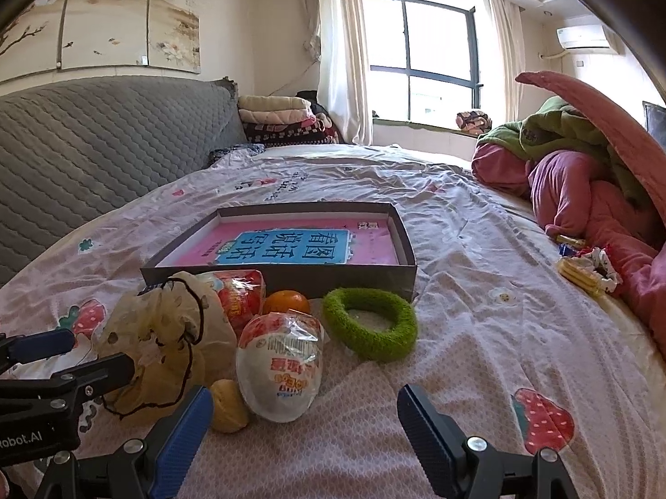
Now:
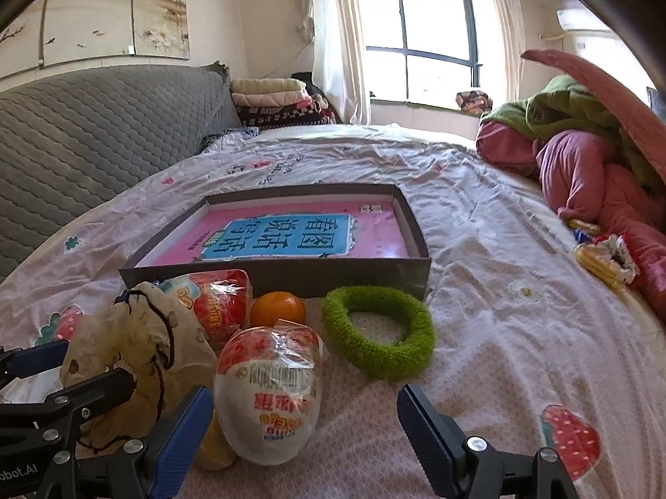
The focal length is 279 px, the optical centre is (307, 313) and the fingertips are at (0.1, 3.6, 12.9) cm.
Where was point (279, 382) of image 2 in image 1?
[291, 349]
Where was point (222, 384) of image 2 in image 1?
[243, 355]
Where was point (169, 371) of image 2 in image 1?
[196, 346]
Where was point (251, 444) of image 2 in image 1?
[266, 402]
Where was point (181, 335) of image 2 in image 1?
[208, 317]
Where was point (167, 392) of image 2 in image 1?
[193, 364]
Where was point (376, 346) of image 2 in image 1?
[367, 330]
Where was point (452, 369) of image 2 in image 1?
[432, 354]
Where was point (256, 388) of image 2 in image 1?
[273, 353]
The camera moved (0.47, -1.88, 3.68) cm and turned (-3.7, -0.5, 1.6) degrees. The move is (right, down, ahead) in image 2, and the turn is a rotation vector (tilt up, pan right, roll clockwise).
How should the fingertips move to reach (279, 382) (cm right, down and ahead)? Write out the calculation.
In image 1: (291, 349)
Lens distortion: small
With the camera's turn undone = (291, 349) rotated by (3.7, 0.5, -1.6) degrees = (294, 331)
Shift in y = 331 − 382 = -51 px
Pixels from centre = 331 − 313 = 18 px
Depth = (focal length × move down − pixels from centre × move ahead) ÷ shift = (279 × (-1.88) − 18 × 3.68) ÷ (-51) = (-524.52 − 66.24) ÷ (-51) = -590.76 ÷ (-51) = 11.6 cm
Right of the camera = (x − centre x) × depth ÷ focal length = (279 − 307) × 11.6 ÷ 279 = -1.2 cm
Down from the camera = (y − centre y) × depth ÷ focal length = (382 − 313) × 11.6 ÷ 279 = 2.9 cm
From the fingertips = (right, down, depth) − fingertips = (-1.2, 2.9, 11.6) − (0.1, 3.6, 12.9) = (-1.3, -0.7, -1.3) cm
Would the fingertips close on that exact spot? maybe
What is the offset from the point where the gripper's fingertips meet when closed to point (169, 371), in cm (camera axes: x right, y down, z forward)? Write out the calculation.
In image 1: (196, 346)
Lens distortion: too large to triangulate
Estimated depth ≈ 13.2 cm
Right of the camera ≈ -7.3 cm
Down from the camera ≈ 3.1 cm
From the fingertips = (right, down, depth) − fingertips = (-7.3, 3.1, 13.2) − (0.1, 3.6, 12.9) = (-7.4, -0.5, 0.3) cm
Would the fingertips close on that exact spot? no
